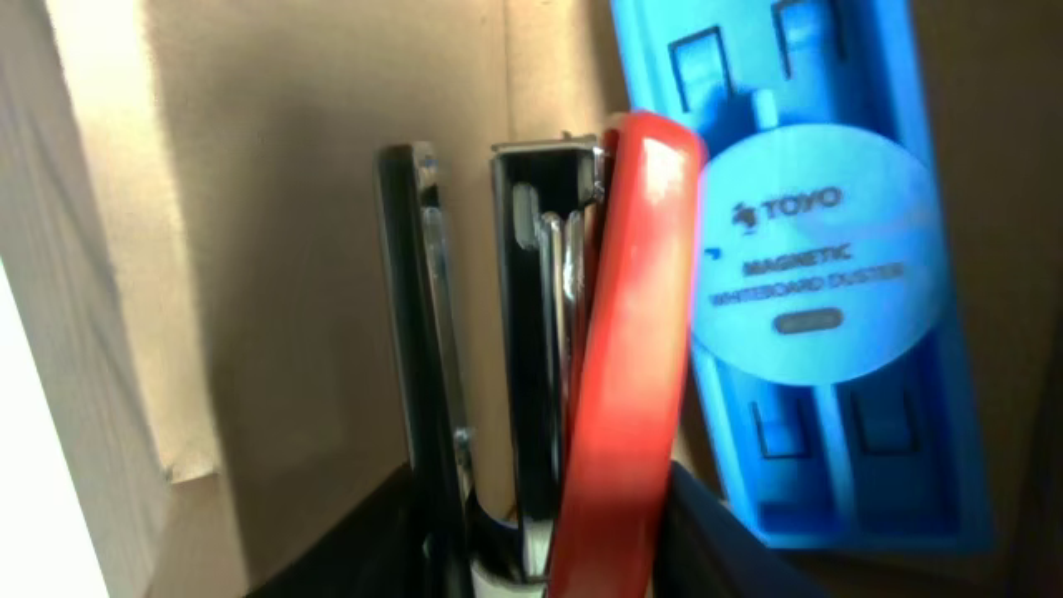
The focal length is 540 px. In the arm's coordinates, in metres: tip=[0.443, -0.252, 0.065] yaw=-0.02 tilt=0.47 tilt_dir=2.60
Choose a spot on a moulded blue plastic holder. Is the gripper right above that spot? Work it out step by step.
Moulded blue plastic holder: pixel (832, 371)
Where the gripper would land: (529, 490)
Offset right in the picture ≈ 0.049 m
Offset up in the picture ≈ 0.017 m
Picture right, in the arm's axes = (cos(yaw), sin(yaw)) = (cos(-0.02), sin(-0.02)) = (1.000, -0.020)
Picture up, in the arm's axes = (-sin(yaw), cos(yaw)) = (0.020, 1.000)
Move = offset right * picture right + offset up * picture up = 0.049 * (1.000, -0.020) + 0.017 * (0.020, 1.000) = (0.049, 0.016) m
Goal = tip + move = (0.443, -0.252) + (0.049, 0.016) = (0.492, -0.236) m
Distance to move = sqrt(0.049^2 + 0.016^2) = 0.052 m
Lined up (within 0.02 m)? 0.052 >= 0.02, so no
